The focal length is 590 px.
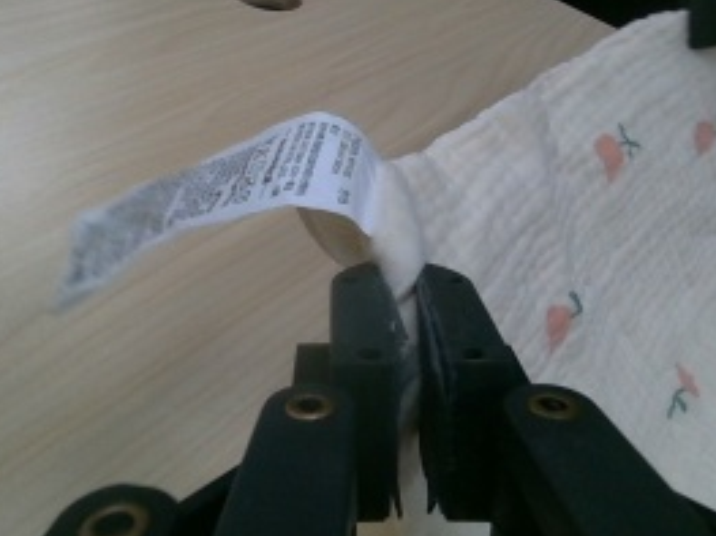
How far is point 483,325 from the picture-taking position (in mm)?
88

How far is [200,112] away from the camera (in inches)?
11.91

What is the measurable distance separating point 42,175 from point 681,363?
276 millimetres

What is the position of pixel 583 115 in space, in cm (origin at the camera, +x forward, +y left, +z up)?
(22.0, -8.3, 5.6)

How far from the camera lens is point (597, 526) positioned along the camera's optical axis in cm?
5.3

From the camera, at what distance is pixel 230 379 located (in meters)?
0.20

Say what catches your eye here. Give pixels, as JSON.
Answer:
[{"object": "white care label", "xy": [216, 194]}]

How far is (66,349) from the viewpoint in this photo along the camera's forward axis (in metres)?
0.20

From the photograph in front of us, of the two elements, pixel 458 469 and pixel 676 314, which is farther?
pixel 676 314

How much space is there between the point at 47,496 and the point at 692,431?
222mm

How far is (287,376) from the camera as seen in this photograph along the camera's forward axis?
0.682 ft

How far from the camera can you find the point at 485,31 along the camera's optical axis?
452 millimetres

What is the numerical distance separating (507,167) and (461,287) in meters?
0.10

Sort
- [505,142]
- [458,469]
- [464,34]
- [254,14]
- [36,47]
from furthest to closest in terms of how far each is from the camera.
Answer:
[464,34]
[254,14]
[36,47]
[505,142]
[458,469]

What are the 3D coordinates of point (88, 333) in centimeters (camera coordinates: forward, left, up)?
(20.2, 9.4, -2.3)

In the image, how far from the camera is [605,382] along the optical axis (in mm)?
215

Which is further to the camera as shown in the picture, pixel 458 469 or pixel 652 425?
pixel 652 425

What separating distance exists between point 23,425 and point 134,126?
0.16 meters
